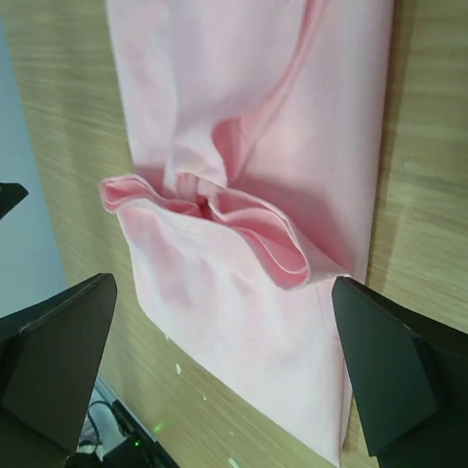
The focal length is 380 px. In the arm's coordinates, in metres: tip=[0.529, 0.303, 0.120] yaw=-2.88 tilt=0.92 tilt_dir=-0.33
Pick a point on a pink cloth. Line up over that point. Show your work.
Pink cloth: at (253, 97)
Going straight down, the gripper lands at: (344, 223)
Gap right in the image ~ -0.068 m
Gap up in the image ~ 0.060 m
Image right, in the arm's axes = (cos(yaw), sin(yaw)) = (cos(-2.88), sin(-2.88)) = (-0.966, -0.259)
Image up, in the arm's axes = (-sin(yaw), cos(yaw)) = (0.259, -0.966)
Move = gap right * image right + gap up * image up = -0.068 * (-0.966, -0.259) + 0.060 * (0.259, -0.966) = (0.081, -0.040) m
Goal = tip + move = (0.529, 0.303) + (0.081, -0.040) = (0.610, 0.263) m
Length of the move = sqrt(0.081**2 + (-0.040)**2) = 0.090 m
Lined up before moving (within 0.02 m)? 0.090 >= 0.02, so no
